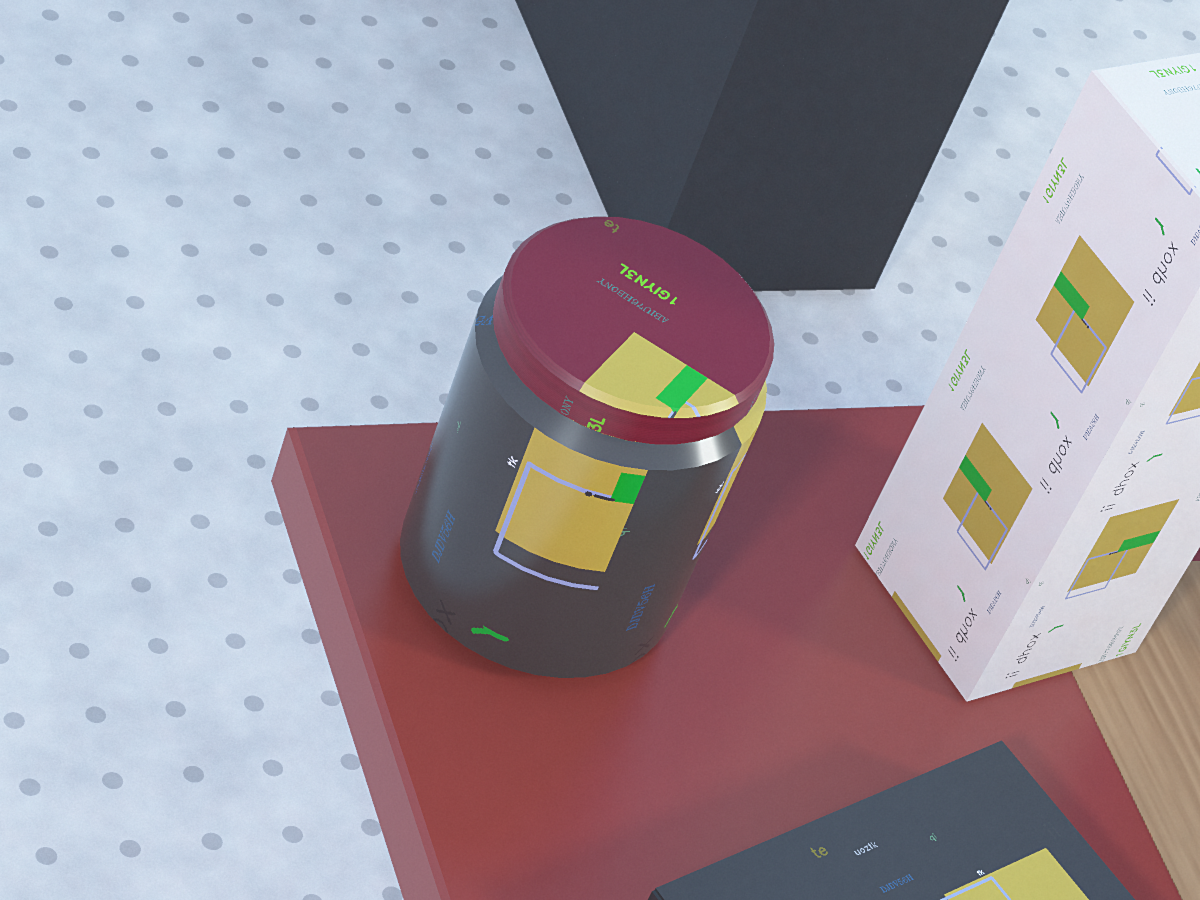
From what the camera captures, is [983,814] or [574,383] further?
[983,814]

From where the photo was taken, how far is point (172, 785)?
177.9cm

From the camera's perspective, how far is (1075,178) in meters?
0.944

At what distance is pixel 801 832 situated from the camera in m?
0.949

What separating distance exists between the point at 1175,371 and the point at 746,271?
48.99 inches

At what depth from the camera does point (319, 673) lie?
186.3 cm

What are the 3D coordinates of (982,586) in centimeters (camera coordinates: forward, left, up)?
(101.7, -12.0, -4.3)

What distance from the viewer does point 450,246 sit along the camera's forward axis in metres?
2.147

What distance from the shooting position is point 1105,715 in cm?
104.9

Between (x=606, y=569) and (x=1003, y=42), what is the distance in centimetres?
160.0

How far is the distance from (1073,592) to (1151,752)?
6.7 centimetres

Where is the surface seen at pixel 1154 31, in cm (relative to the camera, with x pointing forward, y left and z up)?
(255.2, -43.5, 32.8)

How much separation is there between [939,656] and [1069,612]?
0.046 m

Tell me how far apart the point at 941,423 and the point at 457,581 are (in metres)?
0.163

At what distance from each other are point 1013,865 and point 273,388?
43.64 inches

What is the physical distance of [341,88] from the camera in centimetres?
222.7

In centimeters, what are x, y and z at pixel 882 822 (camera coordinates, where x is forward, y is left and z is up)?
(96.0, -8.3, -11.0)

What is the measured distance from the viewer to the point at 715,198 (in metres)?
2.113

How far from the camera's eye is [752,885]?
93.0cm
